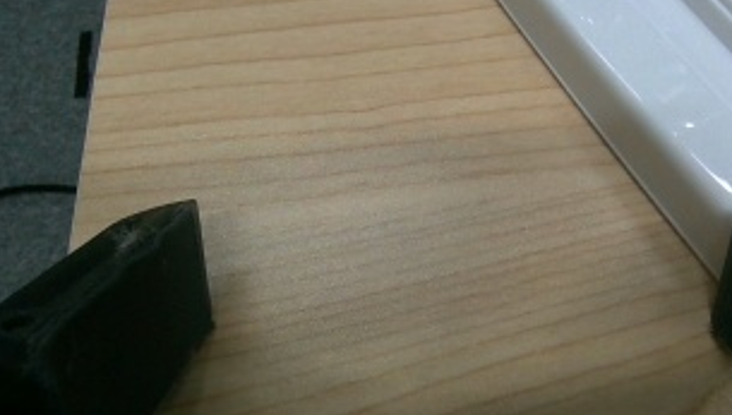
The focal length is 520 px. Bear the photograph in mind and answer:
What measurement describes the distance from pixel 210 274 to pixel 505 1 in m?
0.093

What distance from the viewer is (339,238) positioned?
10.3 centimetres

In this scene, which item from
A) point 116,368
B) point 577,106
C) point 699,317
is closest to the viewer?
point 116,368

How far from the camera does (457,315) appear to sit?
0.313 feet

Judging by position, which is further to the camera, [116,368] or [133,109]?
[133,109]

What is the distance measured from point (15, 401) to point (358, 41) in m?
0.097

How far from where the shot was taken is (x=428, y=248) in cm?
10.1

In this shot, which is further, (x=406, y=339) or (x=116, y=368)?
(x=406, y=339)

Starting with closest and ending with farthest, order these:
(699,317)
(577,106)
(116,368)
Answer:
(116,368), (699,317), (577,106)

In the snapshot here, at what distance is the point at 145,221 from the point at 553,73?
9.1 cm

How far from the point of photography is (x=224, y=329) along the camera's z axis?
3.84 inches

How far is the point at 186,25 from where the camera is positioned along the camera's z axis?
129 millimetres

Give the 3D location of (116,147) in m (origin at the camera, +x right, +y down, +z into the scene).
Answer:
(-0.053, -0.013, 0.116)

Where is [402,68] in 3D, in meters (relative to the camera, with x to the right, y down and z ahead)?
(0.009, -0.032, 0.120)

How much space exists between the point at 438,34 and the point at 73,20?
1.036 m

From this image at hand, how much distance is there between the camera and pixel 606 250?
98mm

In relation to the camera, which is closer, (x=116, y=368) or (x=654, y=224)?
(x=116, y=368)

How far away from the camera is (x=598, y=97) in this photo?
0.108 meters

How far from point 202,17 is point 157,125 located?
0.031 m

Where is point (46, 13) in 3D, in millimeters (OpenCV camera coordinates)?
(-567, -348, 972)

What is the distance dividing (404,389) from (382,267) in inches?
0.90

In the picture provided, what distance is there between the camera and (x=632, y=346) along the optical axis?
9.0cm

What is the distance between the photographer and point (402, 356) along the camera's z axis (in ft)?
0.306
